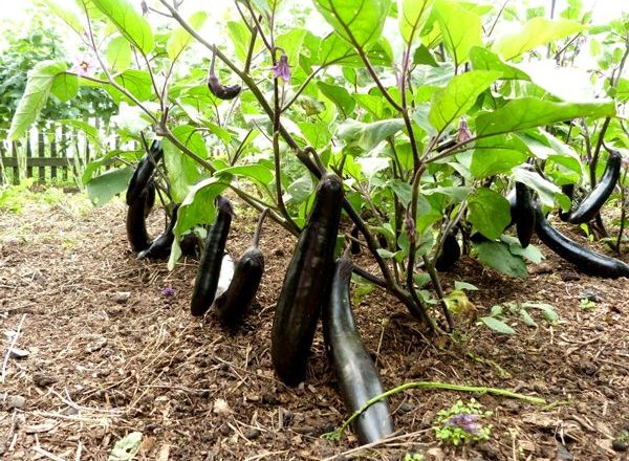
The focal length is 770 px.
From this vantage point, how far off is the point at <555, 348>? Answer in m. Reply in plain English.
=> The point at <555, 348> appears at a camera distance of 1.012 meters.
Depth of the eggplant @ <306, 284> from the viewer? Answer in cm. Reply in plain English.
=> The depth of the eggplant @ <306, 284> is 89.3 centimeters.
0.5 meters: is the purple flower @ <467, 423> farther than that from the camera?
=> Yes.
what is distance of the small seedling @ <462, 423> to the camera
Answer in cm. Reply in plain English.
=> The small seedling @ <462, 423> lies at roughly 80.3 centimeters from the camera.
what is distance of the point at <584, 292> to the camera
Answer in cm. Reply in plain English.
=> The point at <584, 292> is at a depth of 118.5 centimeters.
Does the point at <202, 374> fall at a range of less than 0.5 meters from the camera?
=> No.
